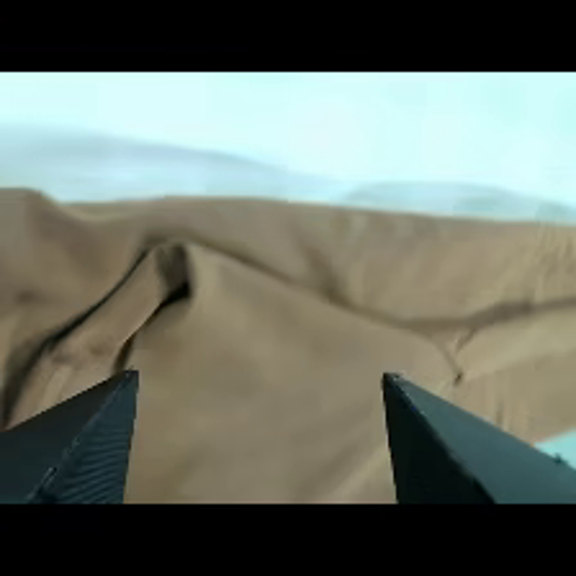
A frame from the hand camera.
- Does the point at x=204, y=155 or the point at x=541, y=124 sit farther from the camera? Tell me briefly.
- The point at x=541, y=124 is the farther one.
- Does the point at x=34, y=145 or the point at x=104, y=325 sit farther from the camera? Tell me briefly.
- The point at x=104, y=325 is the farther one.
- Does the point at x=261, y=165 or the point at x=86, y=160 sit farther from the camera? Tell me briefly.
- The point at x=261, y=165 is the farther one.
- distance the point at x=34, y=145 and the point at x=204, y=155
Tell me briefly.
- That's roughly 2.4in.
- Say the depth of the point at x=65, y=219. Tell me briefly.
- The camera is 8.2in from the point at x=65, y=219.
- how far is it the point at x=541, y=124 to the point at x=86, y=160
Tell me briefly.
- About 10.4in.
- need distance the point at x=65, y=219 to the point at x=104, y=325
Tell me briefly.
- The distance is about 1.7in.
